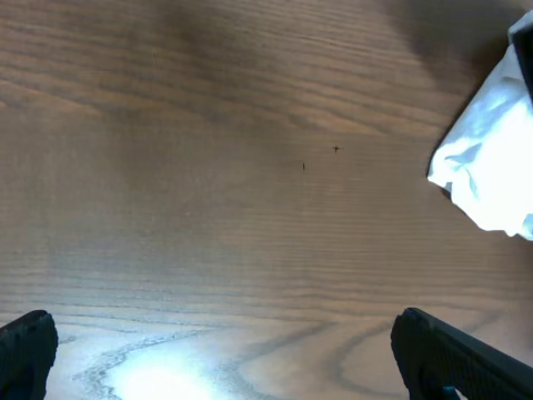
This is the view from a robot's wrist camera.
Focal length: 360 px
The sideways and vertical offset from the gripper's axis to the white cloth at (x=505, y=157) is 284 mm right and 47 mm down.
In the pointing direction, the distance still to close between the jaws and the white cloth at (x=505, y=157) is 275 mm.
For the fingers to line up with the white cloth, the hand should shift 284 mm right.
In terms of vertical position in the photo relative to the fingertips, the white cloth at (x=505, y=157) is further up.
